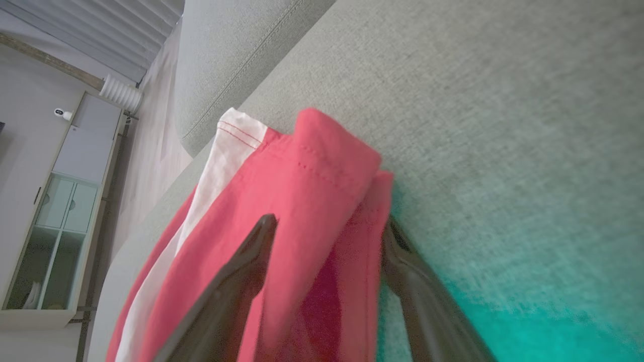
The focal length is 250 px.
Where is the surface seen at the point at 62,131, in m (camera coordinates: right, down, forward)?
(-2.404, -0.642, 2.178)

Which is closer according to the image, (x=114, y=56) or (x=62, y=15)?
(x=62, y=15)

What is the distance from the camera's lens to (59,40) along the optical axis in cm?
260.5

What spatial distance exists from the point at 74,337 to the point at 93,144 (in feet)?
4.952

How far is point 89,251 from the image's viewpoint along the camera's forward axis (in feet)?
5.645

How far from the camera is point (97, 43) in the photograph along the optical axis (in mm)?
2771

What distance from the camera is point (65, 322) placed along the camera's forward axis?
5.035 feet

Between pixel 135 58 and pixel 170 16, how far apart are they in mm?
735

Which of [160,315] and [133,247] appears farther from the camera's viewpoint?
[133,247]

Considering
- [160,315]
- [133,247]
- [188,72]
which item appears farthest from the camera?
[188,72]

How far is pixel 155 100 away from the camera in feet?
7.554

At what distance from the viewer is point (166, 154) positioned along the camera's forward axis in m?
1.578

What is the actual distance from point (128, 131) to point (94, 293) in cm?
185.3

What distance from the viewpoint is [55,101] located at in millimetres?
2240

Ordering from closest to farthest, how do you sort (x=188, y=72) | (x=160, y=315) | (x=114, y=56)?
(x=160, y=315)
(x=188, y=72)
(x=114, y=56)

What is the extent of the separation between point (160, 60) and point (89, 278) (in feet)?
7.855

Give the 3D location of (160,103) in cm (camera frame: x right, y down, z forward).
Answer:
(-141.5, -85.2, 212.8)

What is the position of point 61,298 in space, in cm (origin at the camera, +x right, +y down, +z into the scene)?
(-165.5, 62.3, 148.8)

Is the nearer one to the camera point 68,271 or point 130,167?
point 68,271

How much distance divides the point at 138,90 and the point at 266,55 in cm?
340.2

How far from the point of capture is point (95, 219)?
1.786m

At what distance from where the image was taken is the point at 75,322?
1.633 metres

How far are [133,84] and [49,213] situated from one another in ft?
7.897
